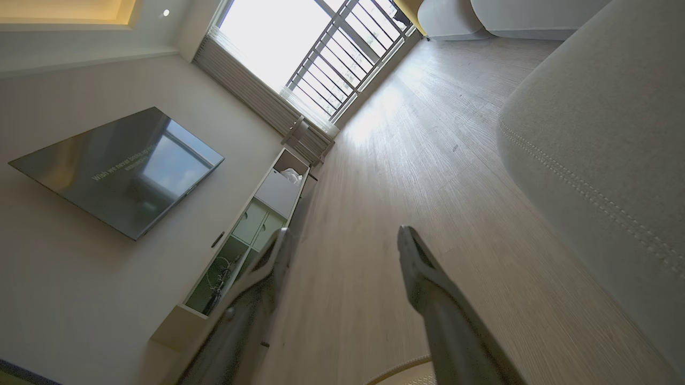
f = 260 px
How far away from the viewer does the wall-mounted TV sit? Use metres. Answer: The depth is 1.71 m.
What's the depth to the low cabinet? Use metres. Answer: 1.87 m.
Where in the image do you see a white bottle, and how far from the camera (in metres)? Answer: This photo doesn't show any white bottle.
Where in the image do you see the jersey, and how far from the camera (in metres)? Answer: I can't find the jersey in this picture.
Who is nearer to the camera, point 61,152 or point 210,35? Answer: Point 61,152 is nearer the lens.
